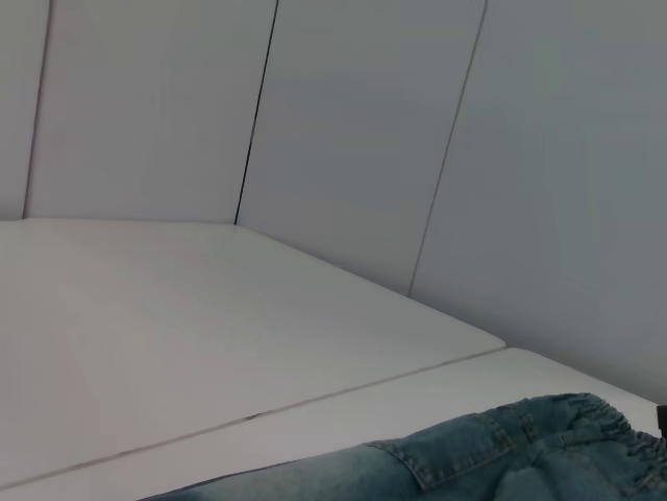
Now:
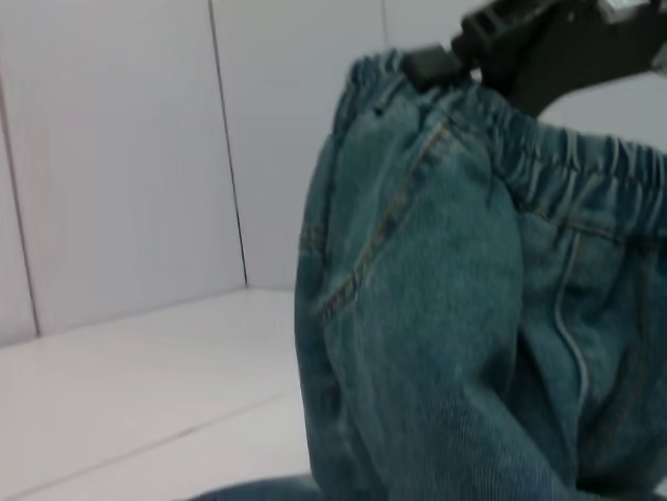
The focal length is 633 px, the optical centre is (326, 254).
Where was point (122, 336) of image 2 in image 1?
[122, 245]
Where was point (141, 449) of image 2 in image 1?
[215, 424]
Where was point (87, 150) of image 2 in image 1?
[130, 31]
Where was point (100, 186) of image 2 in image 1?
[132, 74]
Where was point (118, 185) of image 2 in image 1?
[149, 78]
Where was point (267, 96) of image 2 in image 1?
[327, 39]
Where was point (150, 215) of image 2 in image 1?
[170, 120]
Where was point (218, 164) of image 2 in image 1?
[250, 87]
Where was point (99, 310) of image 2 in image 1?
[92, 202]
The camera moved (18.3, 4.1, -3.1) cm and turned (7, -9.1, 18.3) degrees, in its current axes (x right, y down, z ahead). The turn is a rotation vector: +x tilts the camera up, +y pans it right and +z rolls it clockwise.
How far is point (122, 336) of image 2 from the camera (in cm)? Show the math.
Same point in image 1: (122, 245)
Lens distortion: small
Corrected for the turn = (122, 245) rotated by (-7, 9.1, -18.3) degrees = (245, 368)
Shift in x = 245 − 122 = 123 px
Pixels from centre = 245 − 326 = -81 px
Depth = (focal length × move right − pixels from centre × move ahead) ÷ shift = (633 × 18.3 − (-81) × (-3.1)) ÷ 123 = (11583.9 − 251.1) ÷ 123 = 11332.8 ÷ 123 = 92.1 cm
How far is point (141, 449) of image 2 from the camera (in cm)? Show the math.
Same point in image 1: (215, 424)
Lens distortion: small
Corrected for the turn = (215, 424) rotated by (-7, 9.1, -18.3) degrees = (386, 519)
Shift in x = 386 − 141 = 245 px
Pixels from centre = 386 − 326 = 60 px
Depth = (focal length × move right − pixels from centre × move ahead) ÷ shift = (633 × 18.3 − 60 × (-3.1)) ÷ 245 = (11583.9 − (-186)) ÷ 245 = 11769.9 ÷ 245 = 48.0 cm
